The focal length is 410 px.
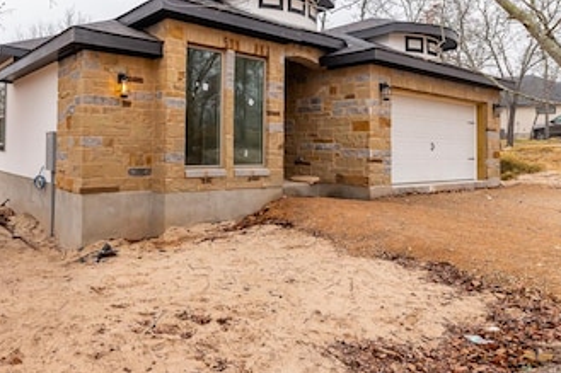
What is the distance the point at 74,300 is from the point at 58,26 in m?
25.7

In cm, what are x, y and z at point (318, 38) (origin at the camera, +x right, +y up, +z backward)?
(67, 307, -853)

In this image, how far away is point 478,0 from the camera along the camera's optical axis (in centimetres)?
1501

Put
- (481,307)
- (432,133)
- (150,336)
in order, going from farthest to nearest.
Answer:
1. (432,133)
2. (481,307)
3. (150,336)

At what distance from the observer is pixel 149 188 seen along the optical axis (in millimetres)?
6365

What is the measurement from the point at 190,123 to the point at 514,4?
4.97 metres

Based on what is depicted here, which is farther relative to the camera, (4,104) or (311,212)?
(4,104)

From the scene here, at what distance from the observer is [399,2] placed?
3795 millimetres

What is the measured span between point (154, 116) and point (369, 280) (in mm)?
3886

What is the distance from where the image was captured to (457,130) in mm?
11815

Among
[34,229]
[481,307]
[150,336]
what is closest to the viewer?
[150,336]

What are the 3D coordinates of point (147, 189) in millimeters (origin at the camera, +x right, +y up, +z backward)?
(-2173, -48, -6339)

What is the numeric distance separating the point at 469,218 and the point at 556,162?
42.2 ft

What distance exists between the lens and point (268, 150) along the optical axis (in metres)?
7.66

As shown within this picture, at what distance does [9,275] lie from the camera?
4694mm

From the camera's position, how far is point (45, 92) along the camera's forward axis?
665cm

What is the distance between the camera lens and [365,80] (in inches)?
348

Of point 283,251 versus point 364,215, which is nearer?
point 283,251

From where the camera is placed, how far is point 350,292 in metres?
4.44

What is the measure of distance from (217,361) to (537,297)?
3.19 meters

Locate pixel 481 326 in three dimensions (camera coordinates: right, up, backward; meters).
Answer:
(1.54, -1.10, -4.00)

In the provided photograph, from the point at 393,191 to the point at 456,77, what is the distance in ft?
11.8

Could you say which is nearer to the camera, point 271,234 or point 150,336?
point 150,336
